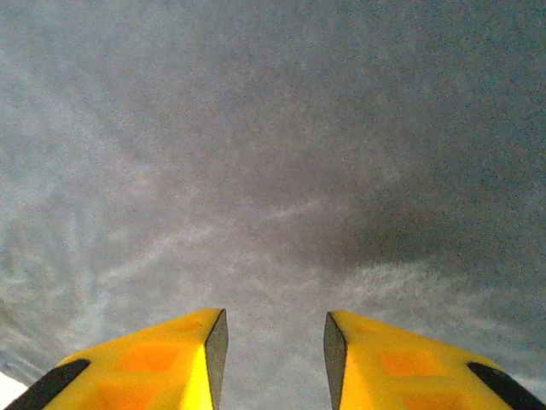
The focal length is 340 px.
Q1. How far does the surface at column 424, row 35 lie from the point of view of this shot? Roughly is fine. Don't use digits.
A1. Seven centimetres.

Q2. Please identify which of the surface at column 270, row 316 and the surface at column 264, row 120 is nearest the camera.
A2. The surface at column 264, row 120.

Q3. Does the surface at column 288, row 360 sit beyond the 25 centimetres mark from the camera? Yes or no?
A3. No.

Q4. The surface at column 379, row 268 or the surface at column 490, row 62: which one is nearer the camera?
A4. The surface at column 490, row 62.

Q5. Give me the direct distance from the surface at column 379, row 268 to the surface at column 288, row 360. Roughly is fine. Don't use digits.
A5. Seven centimetres.

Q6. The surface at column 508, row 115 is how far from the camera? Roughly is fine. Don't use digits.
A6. Seven centimetres.

